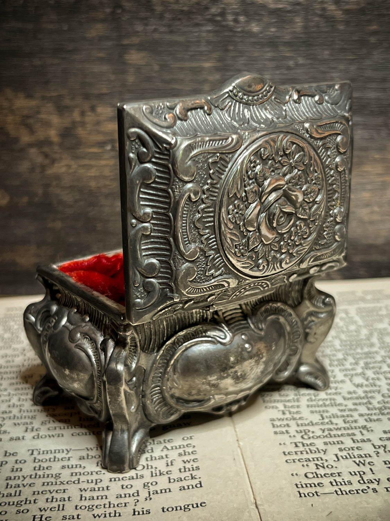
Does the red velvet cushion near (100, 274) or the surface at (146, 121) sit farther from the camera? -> the red velvet cushion near (100, 274)
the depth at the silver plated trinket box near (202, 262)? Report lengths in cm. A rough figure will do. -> 26 centimetres
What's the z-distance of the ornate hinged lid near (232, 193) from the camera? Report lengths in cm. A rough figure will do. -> 26 centimetres
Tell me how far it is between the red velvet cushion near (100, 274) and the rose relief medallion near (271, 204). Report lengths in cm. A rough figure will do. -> 7 centimetres
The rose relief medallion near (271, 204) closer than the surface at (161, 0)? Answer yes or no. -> yes
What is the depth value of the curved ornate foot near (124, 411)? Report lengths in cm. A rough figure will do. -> 27 centimetres
